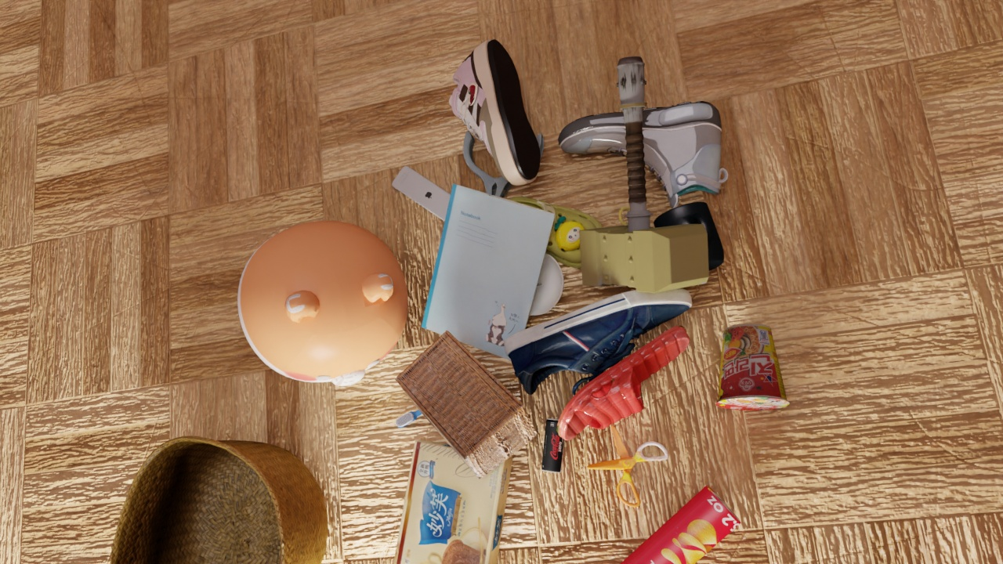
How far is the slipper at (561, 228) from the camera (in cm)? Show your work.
Edges: (511, 197), (580, 267)
Physical size parallel to the image plane ≈ 15.8 cm
Apparent size = √((580 − 511)² + (267 − 197)²) = 98 px
Focal length ≈ 720 px
Depth = focal length × physical size / apparent size = 720 × 15.8 / 98 = 116.1 cm
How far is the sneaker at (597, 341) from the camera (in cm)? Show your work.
Edges: (514, 371), (691, 303)
Physical size parallel to the image plane ≈ 28.6 cm
Apparent size = √((691 − 514)² + (371 − 303)²) = 190 px
Depth = focal length × physical size / apparent size = 720 × 28.6 / 190 = 108.4 cm
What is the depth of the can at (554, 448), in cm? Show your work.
Edges: (555, 419), (551, 471)
Physical size parallel to the image plane ≈ 8.3 cm
Apparent size = √((555 − 551)² + (471 − 419)²) = 52 px
Depth = focal length × physical size / apparent size = 720 × 8.3 / 52 = 114.9 cm
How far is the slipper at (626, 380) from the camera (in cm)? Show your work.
Edges: (557, 431), (689, 343)
Physical size parallel to the image plane ≈ 23.6 cm
Apparent size = √((689 − 557)² + (431 − 343)²) = 159 px
Depth = focal length × physical size / apparent size = 720 × 23.6 / 159 = 106.9 cm
